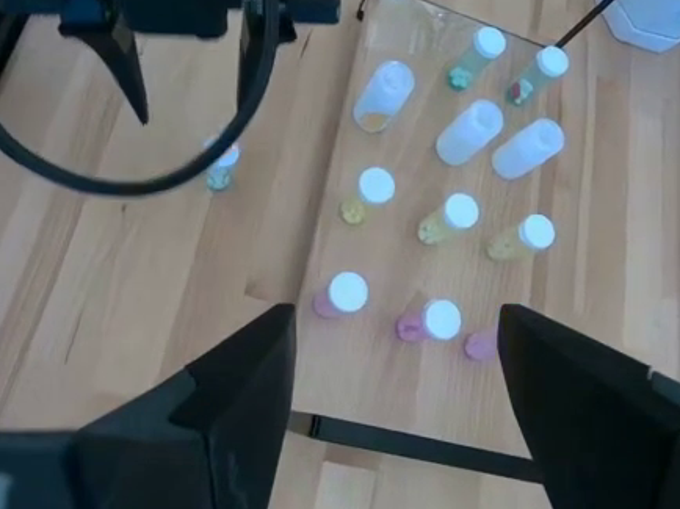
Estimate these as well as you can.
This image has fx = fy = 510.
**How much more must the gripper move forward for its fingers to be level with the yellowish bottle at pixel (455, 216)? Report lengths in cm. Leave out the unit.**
26.0

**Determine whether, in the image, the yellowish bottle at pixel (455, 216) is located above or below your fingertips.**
above

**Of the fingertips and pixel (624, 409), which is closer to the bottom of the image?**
pixel (624, 409)

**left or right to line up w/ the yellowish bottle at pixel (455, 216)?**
right

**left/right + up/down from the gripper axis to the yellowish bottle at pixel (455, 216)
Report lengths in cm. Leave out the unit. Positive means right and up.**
[6.9, -5.7]

